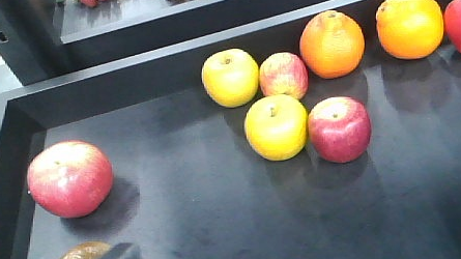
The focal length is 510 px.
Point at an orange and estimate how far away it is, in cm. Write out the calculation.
Location: (332, 45)
Endpoints: (332, 10), (332, 78)
Span in the image = 78 - 10 = 68 px
Physical span ~ 9.3 cm
Distance from the camera = focal length * physical span / span in the image = 510 * 9.3 / 68 = 69.8 cm
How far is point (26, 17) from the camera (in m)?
0.720
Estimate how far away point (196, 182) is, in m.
0.662
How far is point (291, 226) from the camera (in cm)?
59.2
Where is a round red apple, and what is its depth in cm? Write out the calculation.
Location: (69, 176)
Endpoints: (43, 151), (98, 205)
Span in the image = sqrt((98 - 43)**2 + (205 - 151)**2) = 77 px
Physical span ~ 9.0 cm
Distance from the camera = focal length * physical span / span in the image = 510 * 9.0 / 77 = 59.6 cm
